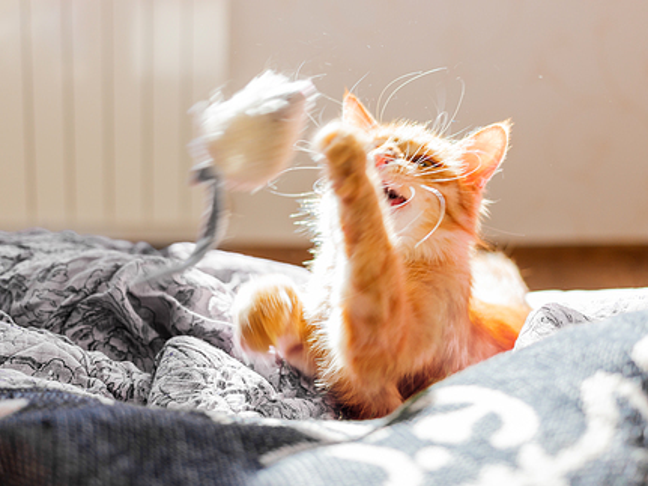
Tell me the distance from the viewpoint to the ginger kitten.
383 millimeters
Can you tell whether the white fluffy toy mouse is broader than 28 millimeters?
Yes
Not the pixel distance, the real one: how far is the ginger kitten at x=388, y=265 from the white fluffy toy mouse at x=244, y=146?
111 millimeters
